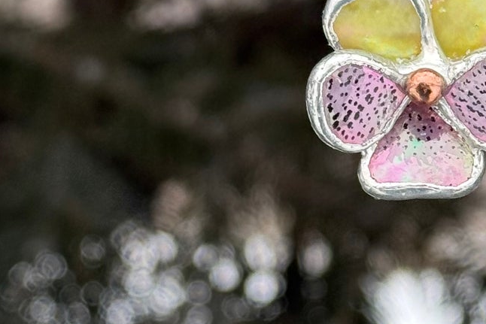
**Question:** To grasp the pink speckled glass petal at (423,152), what opening width is needed?
**Answer:** 1.1 cm

**Question:** Tell me how far into the scene the pink speckled glass petal at (423,152) sits, measured from the camera.
**Answer:** 19.1 cm

**Question:** What distance is there between the stained glass flower pendant at (426,76) and the pink speckled glass petal at (423,152)?
**Answer:** 0.8 cm

**Question:** Estimate depth: the stained glass flower pendant at (426,76).
**Answer:** 19.4 cm

